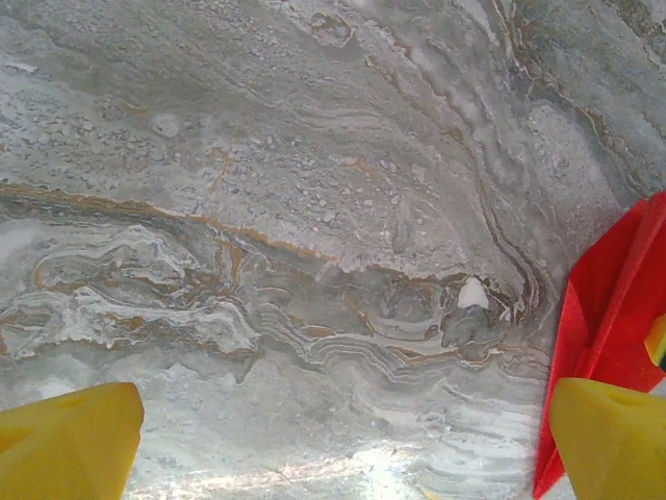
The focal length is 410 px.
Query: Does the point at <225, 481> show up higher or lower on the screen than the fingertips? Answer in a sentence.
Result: The point at <225, 481> is lower in the 2D image.
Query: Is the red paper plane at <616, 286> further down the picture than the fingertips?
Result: No.
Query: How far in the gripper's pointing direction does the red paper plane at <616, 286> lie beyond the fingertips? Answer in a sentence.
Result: The approach-axis offset between the TCP and the red paper plane at <616, 286> is 156 millimeters.
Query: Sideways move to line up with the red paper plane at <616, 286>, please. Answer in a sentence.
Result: To line the gripper up with the red paper plane at <616, 286>, it needs to move 174 millimeters to the right.
